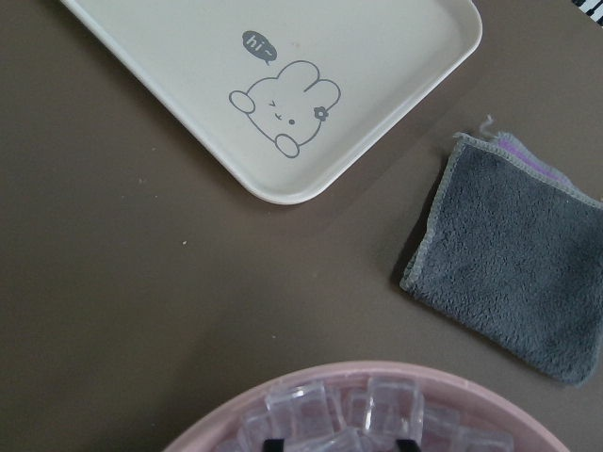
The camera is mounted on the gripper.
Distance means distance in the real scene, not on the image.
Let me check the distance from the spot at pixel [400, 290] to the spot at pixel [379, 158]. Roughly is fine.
about 9 cm
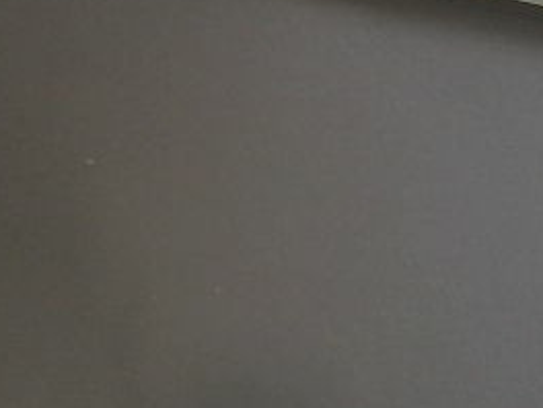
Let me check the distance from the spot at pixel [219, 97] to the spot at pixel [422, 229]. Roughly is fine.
about 7 cm
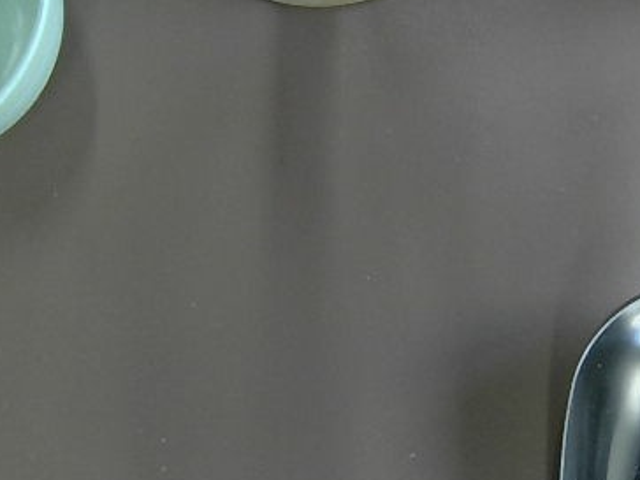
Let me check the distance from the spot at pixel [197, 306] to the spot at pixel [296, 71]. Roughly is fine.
about 11 cm
